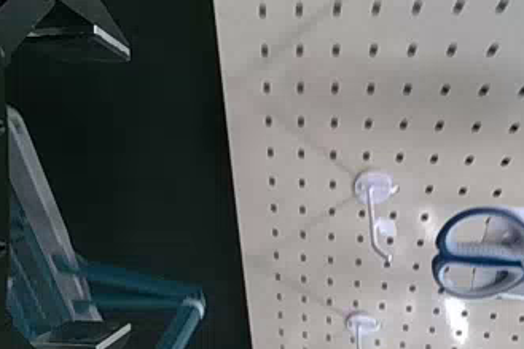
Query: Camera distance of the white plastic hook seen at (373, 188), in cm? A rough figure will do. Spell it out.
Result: Thirty-one centimetres.
